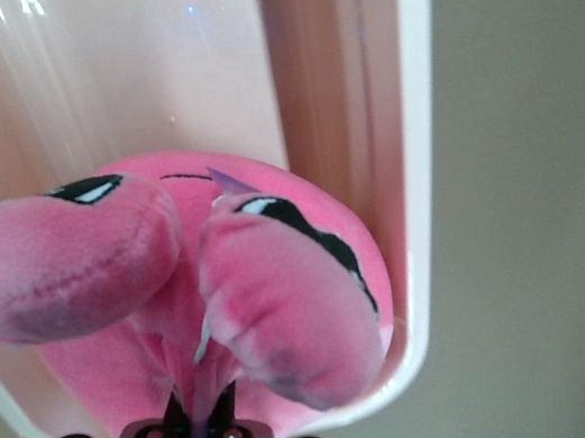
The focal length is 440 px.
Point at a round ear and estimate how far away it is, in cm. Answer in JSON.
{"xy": [60, 264], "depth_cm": 10.1}
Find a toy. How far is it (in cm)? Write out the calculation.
Pixel: (162, 273)
Endpoints: (51, 191), (343, 405)
Size in the image = sqrt((343 - 51)**2 + (405 - 191)**2) = 362 px
Actual size ~ 9.2 cm
Distance from the camera = focal length * actual size / size in the image = 440 * 9.2 / 362 = 11.2 cm
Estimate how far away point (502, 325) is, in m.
0.427
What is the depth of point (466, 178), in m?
0.343
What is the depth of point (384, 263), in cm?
22.9
